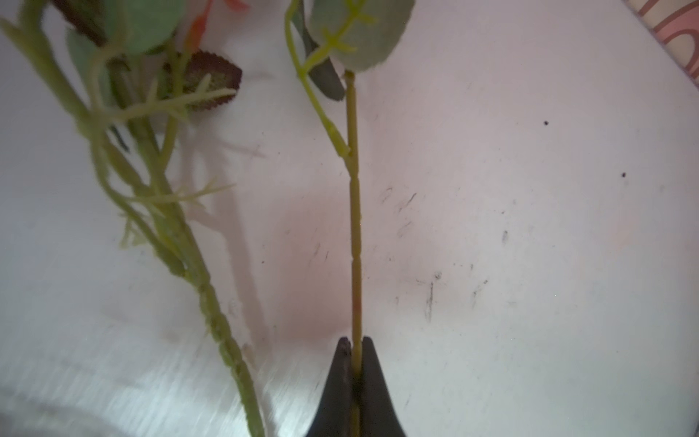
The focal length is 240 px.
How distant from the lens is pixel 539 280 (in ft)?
0.442

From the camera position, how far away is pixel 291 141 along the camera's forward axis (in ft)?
0.327

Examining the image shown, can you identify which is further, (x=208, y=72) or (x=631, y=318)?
(x=631, y=318)

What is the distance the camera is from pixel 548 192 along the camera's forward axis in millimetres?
136

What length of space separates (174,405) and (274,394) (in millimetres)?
35

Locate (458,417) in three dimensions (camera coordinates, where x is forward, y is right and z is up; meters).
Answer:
(0.121, 0.053, -0.094)

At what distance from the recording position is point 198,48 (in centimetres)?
8.9

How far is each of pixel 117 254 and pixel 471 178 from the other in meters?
0.149

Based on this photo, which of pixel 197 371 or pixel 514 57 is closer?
pixel 197 371

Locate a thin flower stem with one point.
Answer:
(355,234)

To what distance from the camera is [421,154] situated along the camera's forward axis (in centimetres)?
11.5

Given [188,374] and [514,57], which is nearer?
[188,374]

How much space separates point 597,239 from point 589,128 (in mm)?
62

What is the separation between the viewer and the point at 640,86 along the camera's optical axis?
15.7 centimetres

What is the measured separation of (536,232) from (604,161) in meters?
0.067

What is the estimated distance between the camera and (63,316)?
80mm

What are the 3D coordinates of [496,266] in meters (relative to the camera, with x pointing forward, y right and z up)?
(0.127, 0.076, -0.025)

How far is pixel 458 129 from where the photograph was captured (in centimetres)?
12.1
